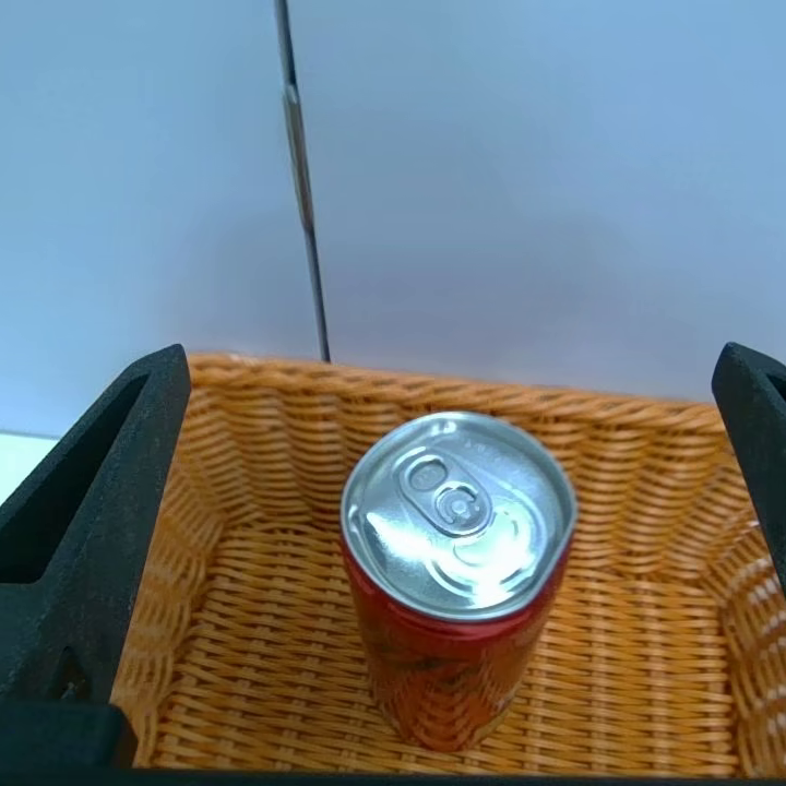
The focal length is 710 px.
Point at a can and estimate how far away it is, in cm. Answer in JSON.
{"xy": [456, 511], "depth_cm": 17.0}
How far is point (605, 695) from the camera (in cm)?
29.0
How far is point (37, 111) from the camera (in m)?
0.216
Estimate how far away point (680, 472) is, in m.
0.282
